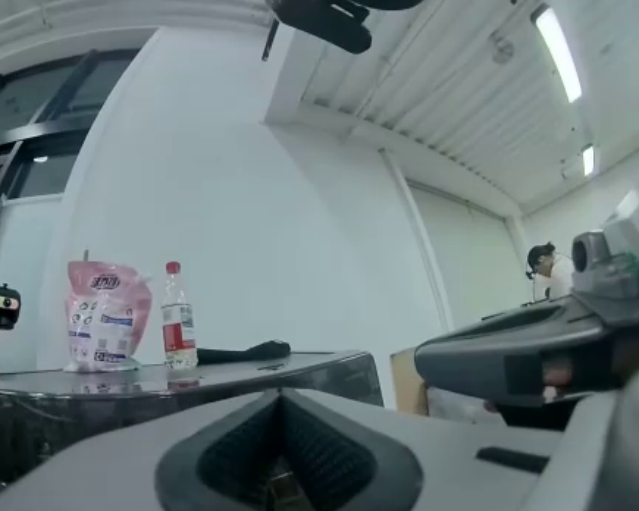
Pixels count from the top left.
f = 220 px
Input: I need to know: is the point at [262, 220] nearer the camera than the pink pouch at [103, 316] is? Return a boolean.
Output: False
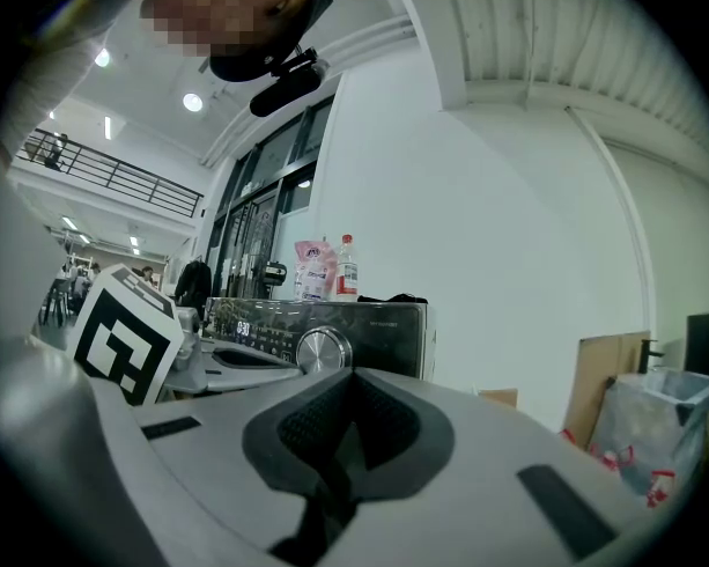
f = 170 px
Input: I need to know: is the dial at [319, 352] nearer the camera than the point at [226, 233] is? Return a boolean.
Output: True
